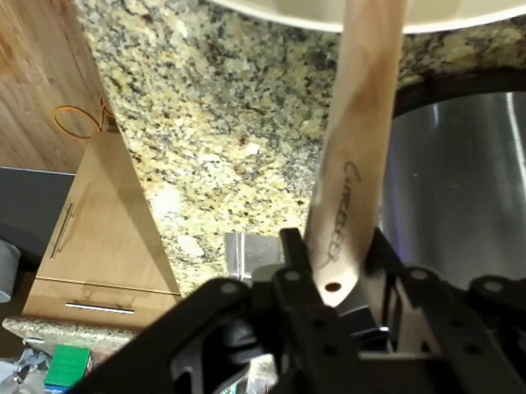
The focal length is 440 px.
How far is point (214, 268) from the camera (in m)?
0.707
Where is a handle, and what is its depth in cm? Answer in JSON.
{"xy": [65, 221], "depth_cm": 147.4}
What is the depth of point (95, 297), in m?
1.329
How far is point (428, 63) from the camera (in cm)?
32.1
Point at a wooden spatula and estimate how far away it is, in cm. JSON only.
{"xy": [345, 202], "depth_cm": 14.4}
